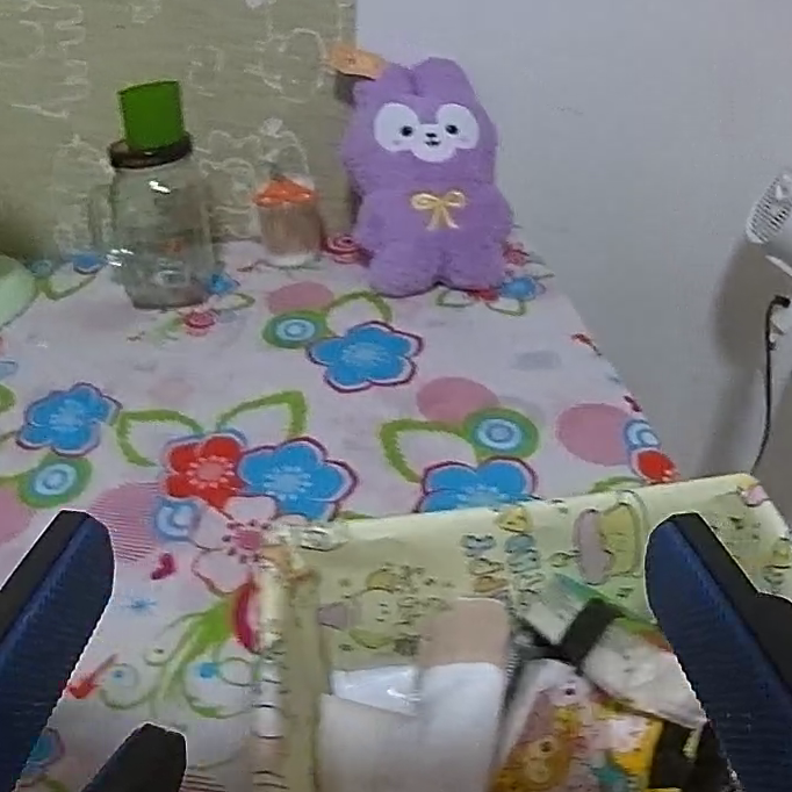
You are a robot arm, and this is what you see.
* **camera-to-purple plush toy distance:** 23.3 inches
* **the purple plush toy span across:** 4.7 inches
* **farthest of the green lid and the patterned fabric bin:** the green lid
